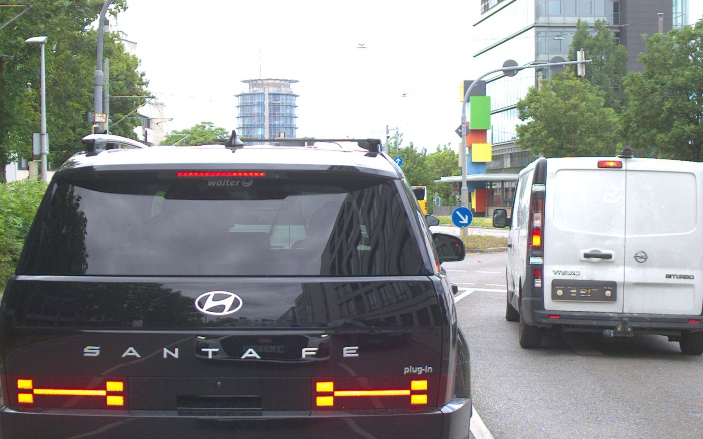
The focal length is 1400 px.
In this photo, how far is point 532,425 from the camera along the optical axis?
9511 millimetres

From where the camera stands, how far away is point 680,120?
66733 mm

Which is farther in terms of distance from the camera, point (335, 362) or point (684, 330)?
point (684, 330)

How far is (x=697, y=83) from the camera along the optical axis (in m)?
64.2

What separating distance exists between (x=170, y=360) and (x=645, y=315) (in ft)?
29.8

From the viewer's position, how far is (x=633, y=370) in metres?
12.7

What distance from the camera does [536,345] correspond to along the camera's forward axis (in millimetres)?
13963

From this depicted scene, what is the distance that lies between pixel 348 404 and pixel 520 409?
211 inches

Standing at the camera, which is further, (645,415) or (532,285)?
(532,285)

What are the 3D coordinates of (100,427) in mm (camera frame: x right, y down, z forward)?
(-878, 726, 4910)

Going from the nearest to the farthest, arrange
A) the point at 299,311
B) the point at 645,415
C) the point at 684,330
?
1. the point at 299,311
2. the point at 645,415
3. the point at 684,330

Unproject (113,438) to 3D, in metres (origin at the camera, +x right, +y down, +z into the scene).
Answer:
(-0.84, 0.76, 4.91)

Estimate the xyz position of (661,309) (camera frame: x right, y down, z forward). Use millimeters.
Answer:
(2939, 847, 13357)

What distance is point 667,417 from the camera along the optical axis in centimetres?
989

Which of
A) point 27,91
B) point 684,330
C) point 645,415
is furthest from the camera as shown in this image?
point 27,91

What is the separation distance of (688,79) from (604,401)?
5657cm

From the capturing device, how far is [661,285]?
13.3 metres

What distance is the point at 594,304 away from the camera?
1338 centimetres

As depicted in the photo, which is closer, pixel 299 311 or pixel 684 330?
pixel 299 311

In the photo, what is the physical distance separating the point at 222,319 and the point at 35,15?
43.5 meters

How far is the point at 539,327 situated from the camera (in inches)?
542

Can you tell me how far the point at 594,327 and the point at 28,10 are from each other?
3660cm

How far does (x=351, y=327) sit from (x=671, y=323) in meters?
8.90
